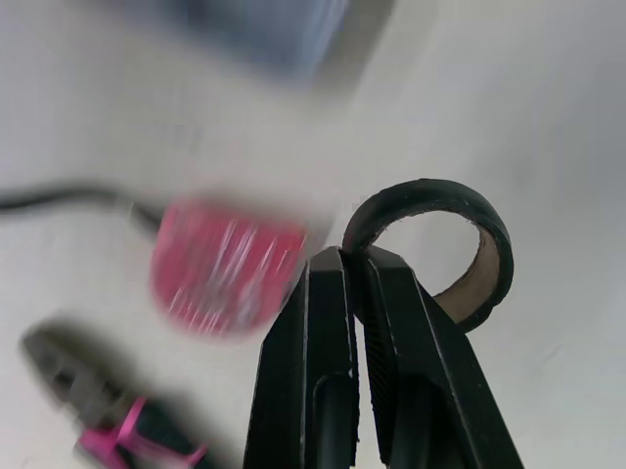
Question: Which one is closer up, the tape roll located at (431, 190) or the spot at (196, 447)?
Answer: tape roll located at (431, 190)

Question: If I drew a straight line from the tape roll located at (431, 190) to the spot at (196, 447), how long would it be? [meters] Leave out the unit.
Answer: 0.201

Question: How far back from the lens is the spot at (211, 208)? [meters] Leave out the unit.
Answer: 0.166

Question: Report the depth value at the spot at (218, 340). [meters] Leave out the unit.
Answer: 0.177

